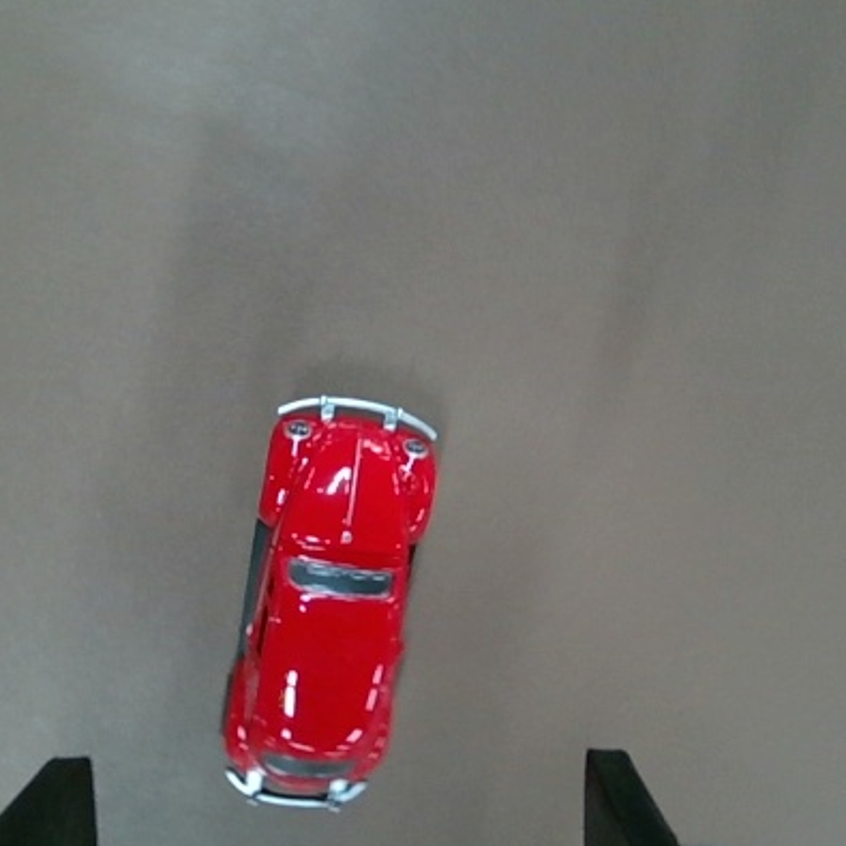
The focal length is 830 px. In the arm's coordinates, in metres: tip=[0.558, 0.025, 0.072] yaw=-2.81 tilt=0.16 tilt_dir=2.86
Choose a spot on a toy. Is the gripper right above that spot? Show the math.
Toy: pixel (328, 613)
Spot straight below the gripper: (331, 669)
Error right in the picture ≈ 0.000 m
Error up in the picture ≈ 0.015 m
Picture right, in the arm's axes = (cos(yaw), sin(yaw)) = (cos(-2.81), sin(-2.81)) = (-0.946, -0.326)
Picture up, in the arm's axes = (-sin(yaw), cos(yaw)) = (0.326, -0.946)
Move = error right · picture right + error up · picture up = 0.000 · (-0.946, -0.326) + 0.015 · (0.326, -0.946) = (0.005, -0.014) m
Target = tip + move = (0.558, 0.025) + (0.005, -0.014) = (0.563, 0.011) m
Distance to move = √(0.005² + (-0.014)²) = 0.015 m
Lined up (within 0.02 m)? 0.015 < 0.02, so yes
